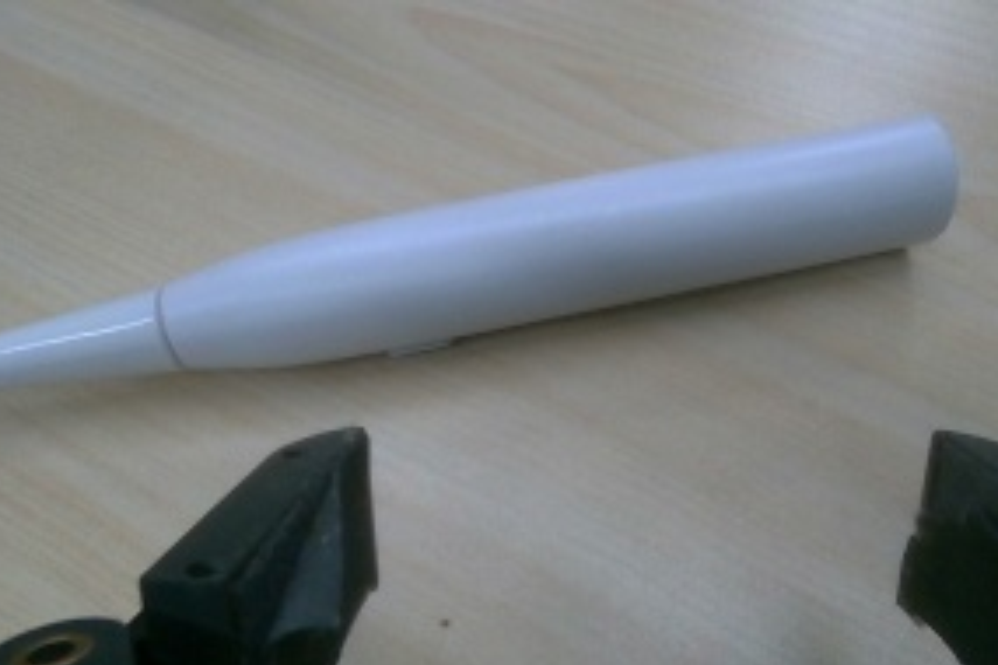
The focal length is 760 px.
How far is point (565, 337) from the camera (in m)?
0.154
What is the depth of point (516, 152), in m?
0.180
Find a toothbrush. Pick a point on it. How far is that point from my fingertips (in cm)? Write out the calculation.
Where the fingertips would meet: pixel (633, 463), depth ≈ 11.2 cm
Toothbrush: pixel (534, 253), depth ≈ 14.2 cm
Ahead = object depth − fingertip depth = 14.2 − 11.2 = 3.0 cm
Right of the fingertips ≈ -1.6 cm
Down from the fingertips ≈ -3.7 cm
Straight-line distance = √(ahead² + right² + down²) = √(3.0² + (-1.6)² + (-3.7)²) = 5.0 cm
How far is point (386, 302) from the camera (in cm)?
14.1
